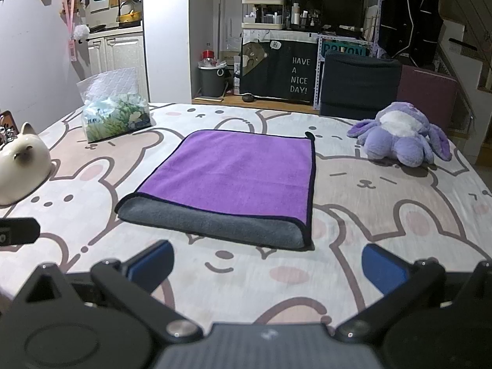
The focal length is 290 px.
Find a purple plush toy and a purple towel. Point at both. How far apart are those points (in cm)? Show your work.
Purple plush toy: pixel (400, 133), depth: about 56.5 cm
Purple towel: pixel (222, 173), depth: about 51.6 cm
Offset in the image plane: about 37.0 cm
Depth offset = 56.5 - 51.6 = 4.9 cm
Straight-line distance = sqrt(offset in the image plane^2 + depth offset^2) = sqrt(37.0^2 + 4.9^2) = 37.3 cm
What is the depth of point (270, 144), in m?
0.622
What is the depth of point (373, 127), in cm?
63.5
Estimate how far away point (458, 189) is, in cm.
51.0
